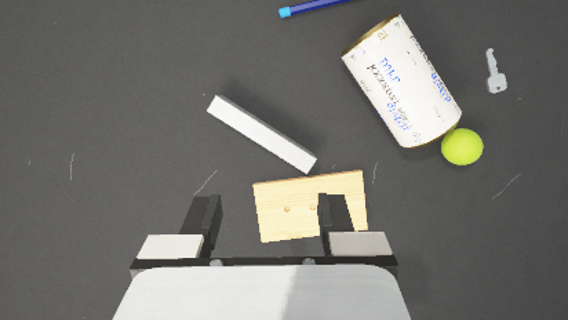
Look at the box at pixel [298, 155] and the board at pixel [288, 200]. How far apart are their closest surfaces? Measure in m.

Approximately 0.011 m.

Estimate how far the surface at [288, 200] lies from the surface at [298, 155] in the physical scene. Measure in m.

Approximately 0.065 m.

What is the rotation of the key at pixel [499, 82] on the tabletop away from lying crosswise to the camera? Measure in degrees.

Approximately 72°.

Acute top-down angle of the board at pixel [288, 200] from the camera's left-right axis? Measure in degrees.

Approximately 7°.

